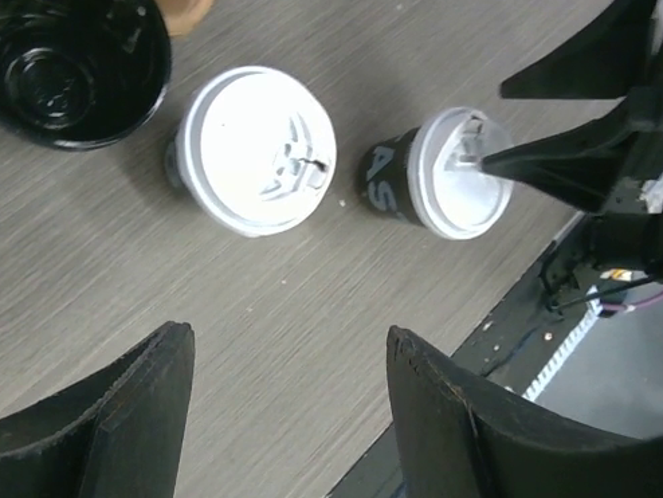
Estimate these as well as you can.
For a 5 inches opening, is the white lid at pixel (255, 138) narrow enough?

yes

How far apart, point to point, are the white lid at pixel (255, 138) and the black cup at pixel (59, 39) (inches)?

5.0 inches

